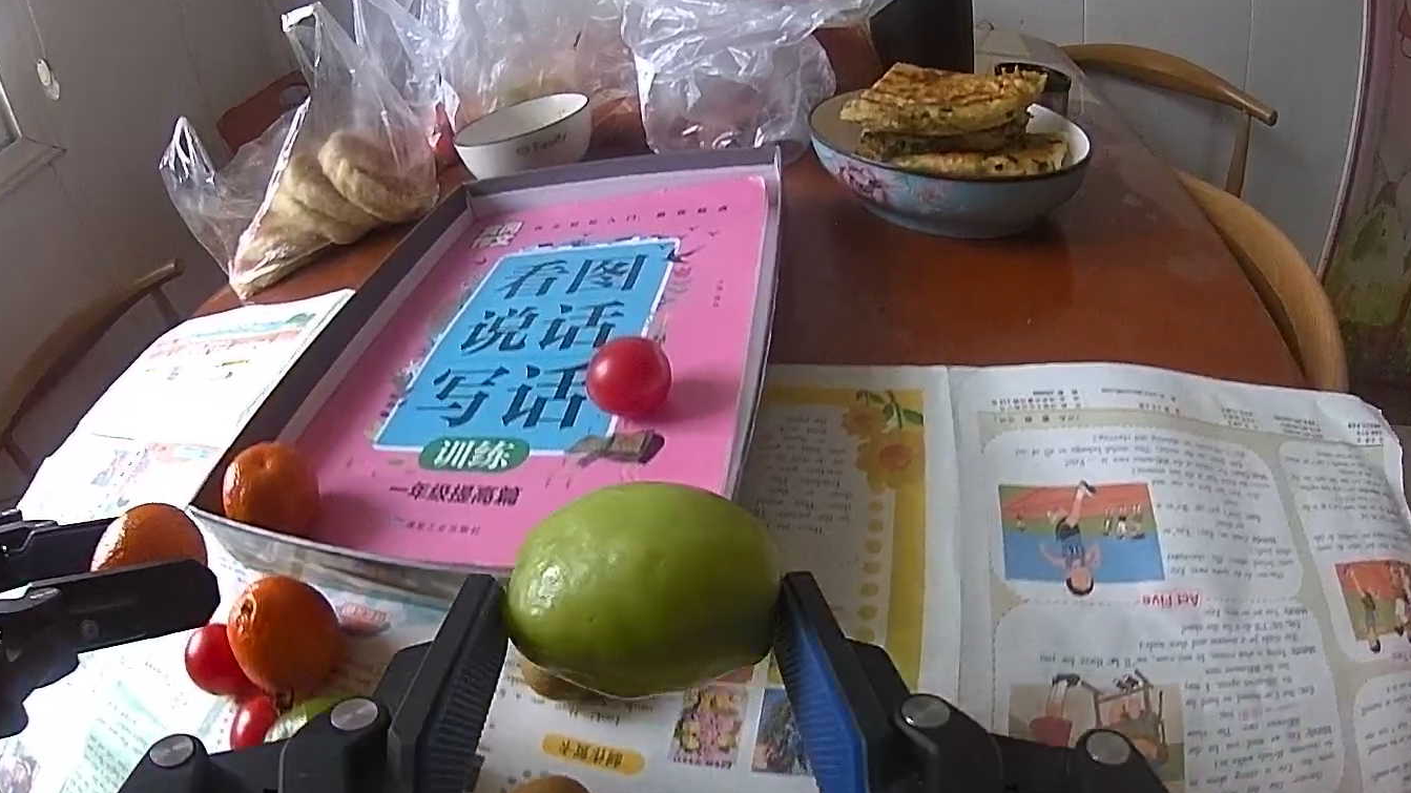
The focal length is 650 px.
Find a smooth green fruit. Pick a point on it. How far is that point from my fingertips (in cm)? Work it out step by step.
Where the fingertips would meet: at (647, 598), depth ≈ 12.9 cm
Smooth green fruit: at (645, 591), depth ≈ 10.0 cm
Ahead = object depth − fingertip depth = 10.0 − 12.9 = -2.9 cm
Right of the fingertips ≈ -0.1 cm
Down from the fingertips ≈ -1.0 cm
Straight-line distance = √(ahead² + right² + down²) = √((-2.9)² + (-0.1)² + (-1.0)²) = 3.1 cm
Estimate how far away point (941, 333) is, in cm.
27.1
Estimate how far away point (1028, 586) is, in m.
0.174
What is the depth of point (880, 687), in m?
0.082
